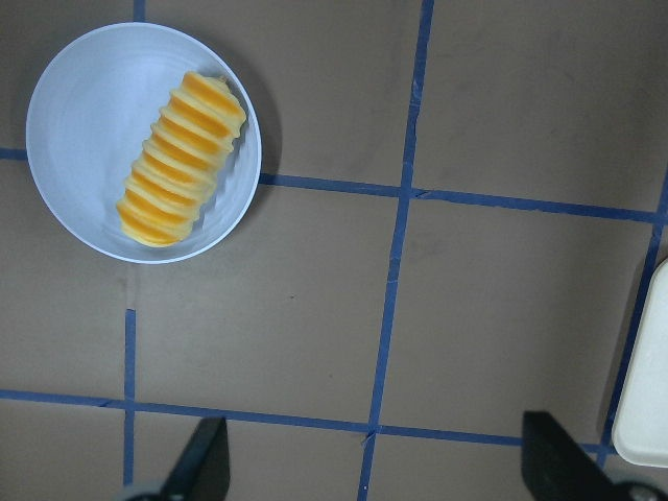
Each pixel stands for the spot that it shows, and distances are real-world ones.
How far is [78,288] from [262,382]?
0.20m

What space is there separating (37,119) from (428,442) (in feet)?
1.55

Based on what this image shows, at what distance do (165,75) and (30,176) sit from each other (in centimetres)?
15.9

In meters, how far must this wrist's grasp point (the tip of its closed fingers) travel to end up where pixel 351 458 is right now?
0.38

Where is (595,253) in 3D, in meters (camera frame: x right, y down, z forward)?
(0.243, 0.002, 0.455)

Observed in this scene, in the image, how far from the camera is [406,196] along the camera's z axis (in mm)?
445

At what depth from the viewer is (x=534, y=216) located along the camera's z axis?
1.468 feet

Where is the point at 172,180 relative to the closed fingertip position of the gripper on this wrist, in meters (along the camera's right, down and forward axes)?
(-0.145, -0.115, 0.236)

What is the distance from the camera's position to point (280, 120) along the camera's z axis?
0.43 metres

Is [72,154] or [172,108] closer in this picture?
[172,108]

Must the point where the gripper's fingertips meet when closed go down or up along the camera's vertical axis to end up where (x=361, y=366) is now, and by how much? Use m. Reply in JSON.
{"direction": "down", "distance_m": 0.057}

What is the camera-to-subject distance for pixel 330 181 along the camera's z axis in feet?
1.45

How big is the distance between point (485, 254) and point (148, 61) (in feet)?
1.14

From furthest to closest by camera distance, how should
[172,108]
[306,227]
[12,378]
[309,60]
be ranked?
[12,378] > [306,227] > [309,60] > [172,108]

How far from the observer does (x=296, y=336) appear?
0.47 metres

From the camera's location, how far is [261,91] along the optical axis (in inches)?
16.83

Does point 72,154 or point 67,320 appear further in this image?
point 67,320

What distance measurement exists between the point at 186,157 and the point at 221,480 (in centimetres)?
30.5

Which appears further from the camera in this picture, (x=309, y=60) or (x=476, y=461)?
(x=476, y=461)

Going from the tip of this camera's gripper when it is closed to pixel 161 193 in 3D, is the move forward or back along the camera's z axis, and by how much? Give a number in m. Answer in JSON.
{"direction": "forward", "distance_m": 0.239}

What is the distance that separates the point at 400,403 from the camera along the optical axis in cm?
48.8

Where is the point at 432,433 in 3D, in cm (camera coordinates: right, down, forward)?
(9.8, 18.7, 49.5)

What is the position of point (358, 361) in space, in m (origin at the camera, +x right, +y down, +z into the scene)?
(0.022, 0.110, 0.479)

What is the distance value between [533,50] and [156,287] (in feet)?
1.32

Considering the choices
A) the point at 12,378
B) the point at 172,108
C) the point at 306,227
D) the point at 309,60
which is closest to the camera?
the point at 172,108

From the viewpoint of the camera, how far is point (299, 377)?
0.48m

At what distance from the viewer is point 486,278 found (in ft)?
1.51
